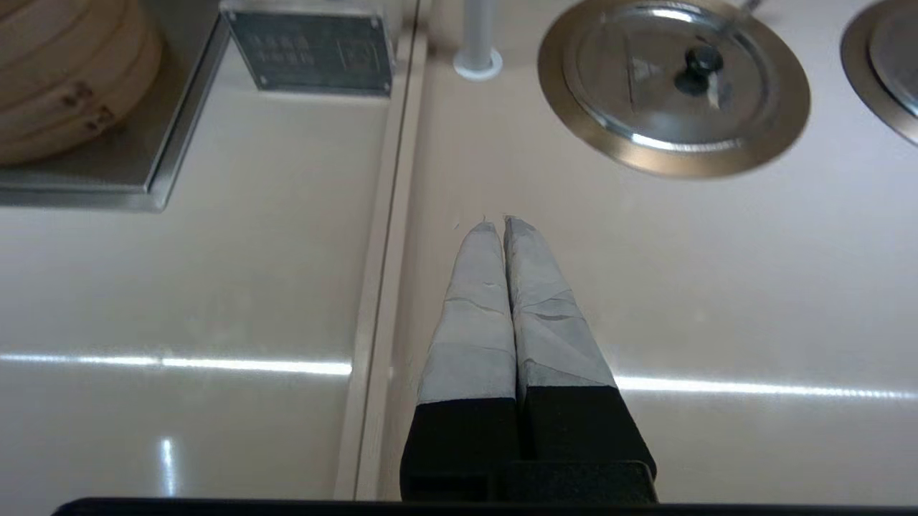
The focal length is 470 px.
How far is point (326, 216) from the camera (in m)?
0.458
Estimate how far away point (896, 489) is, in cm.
34.9
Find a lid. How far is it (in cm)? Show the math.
Pixel: (645, 79)
Opposite edges: (564, 77), (777, 77)
Size in pixels = 777 − 564 = 213 px
True size ≈ 24.2 cm
Distance from the camera = focal length × true size / size in pixels = 470 × 24.2 / 213 = 53.4 cm
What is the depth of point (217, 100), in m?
0.531
